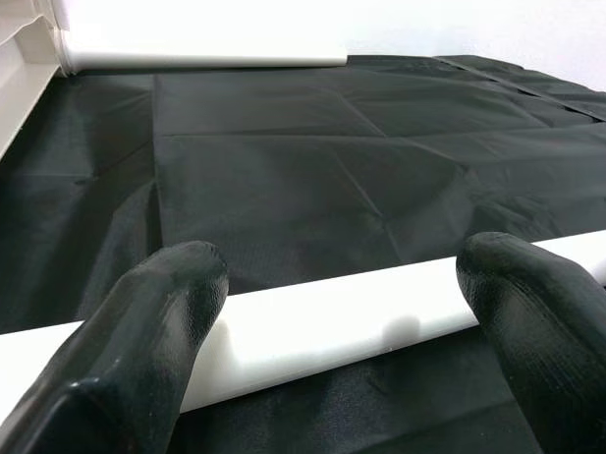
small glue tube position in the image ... not found
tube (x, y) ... x=285, y=330
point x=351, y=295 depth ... 15.3 cm
